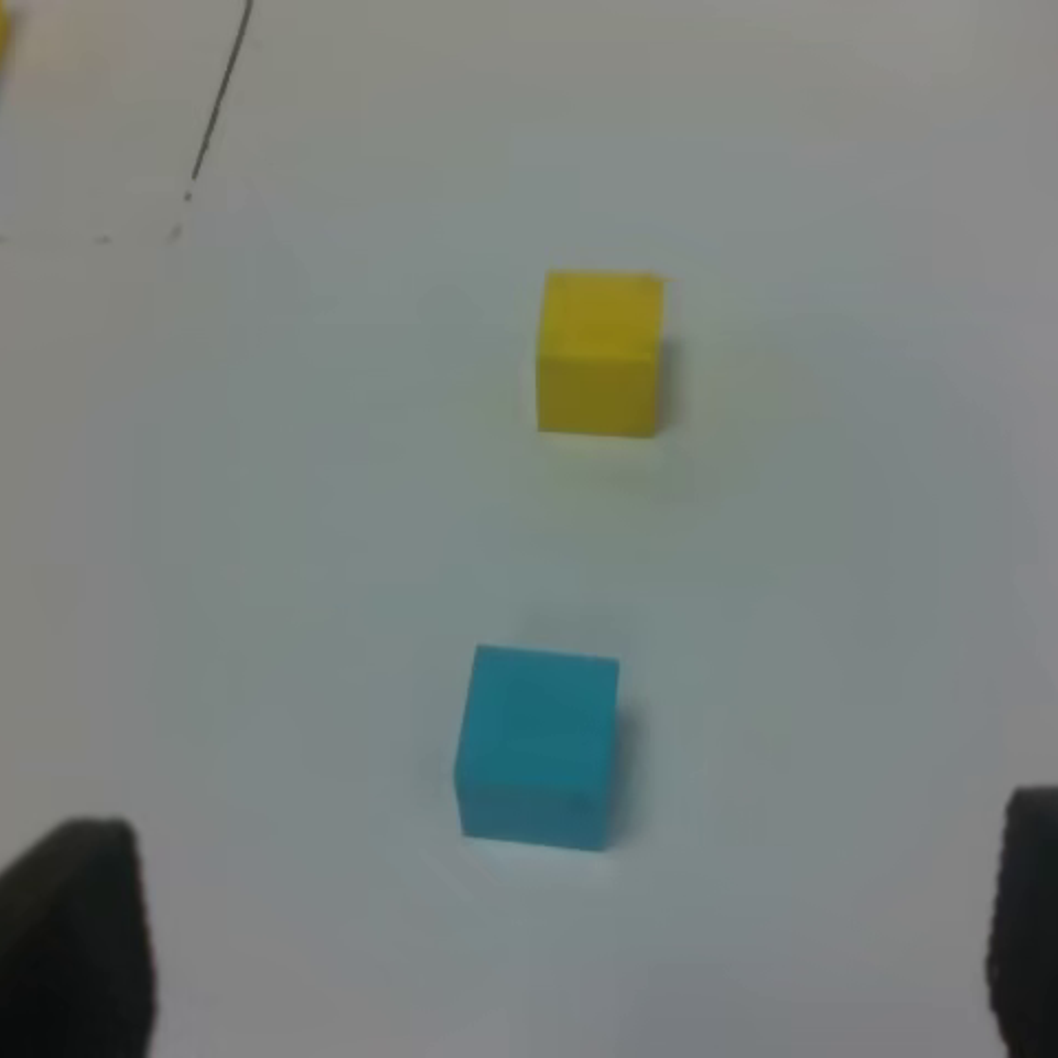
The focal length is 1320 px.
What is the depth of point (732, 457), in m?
0.449
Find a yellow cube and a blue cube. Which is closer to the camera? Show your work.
Yellow cube: pixel (598, 355), depth: about 42.8 cm
Blue cube: pixel (536, 748), depth: about 34.1 cm
Compare the depths: 34.1 < 42.8
Answer: blue cube
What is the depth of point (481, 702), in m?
0.350
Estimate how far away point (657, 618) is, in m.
0.409
